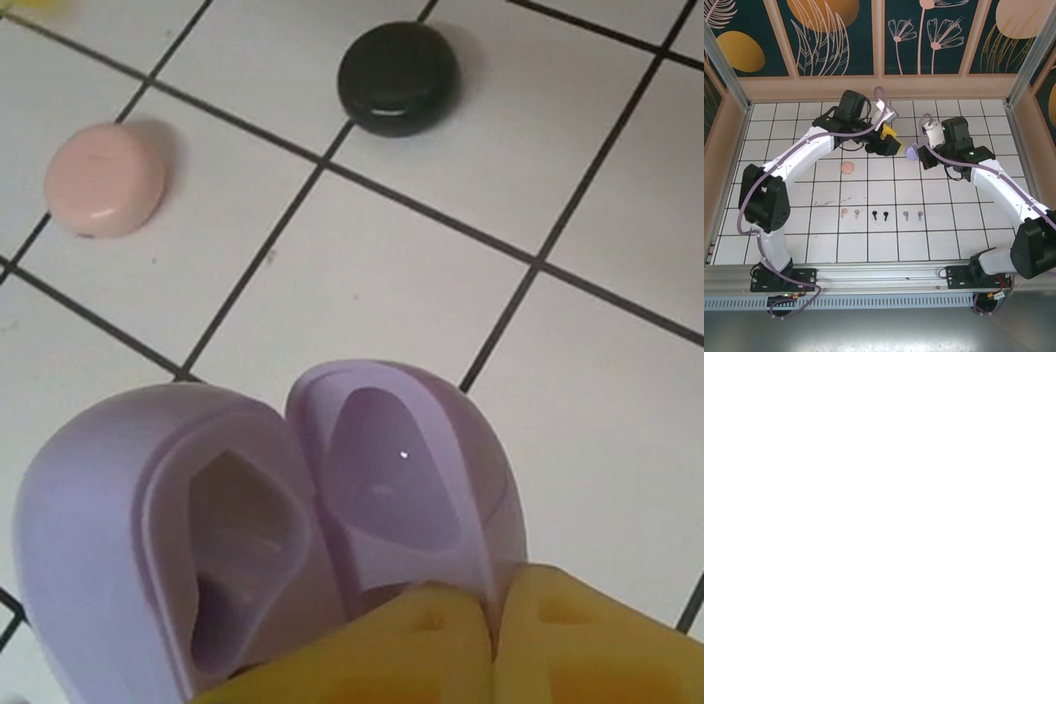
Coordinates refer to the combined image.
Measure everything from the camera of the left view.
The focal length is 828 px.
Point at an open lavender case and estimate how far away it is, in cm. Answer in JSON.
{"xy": [228, 540], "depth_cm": 7.9}
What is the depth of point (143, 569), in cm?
6.8
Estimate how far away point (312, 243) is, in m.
0.322
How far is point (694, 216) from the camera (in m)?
0.297
